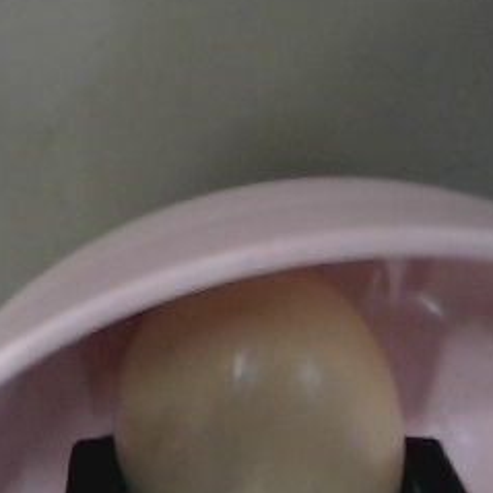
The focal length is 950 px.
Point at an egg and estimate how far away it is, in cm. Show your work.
Position in the image: (260, 428)
Opposite edges: (127, 486), (401, 417)
Size in pixels = sqrt((401 - 127)^2 + (486 - 417)^2) = 283 px
Physical size ≈ 4.1 cm
Distance = focal length * physical size / size in pixels = 950 * 4.1 / 283 = 13.8 cm
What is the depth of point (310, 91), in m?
0.146
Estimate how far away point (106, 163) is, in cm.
14.7
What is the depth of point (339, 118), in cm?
14.8
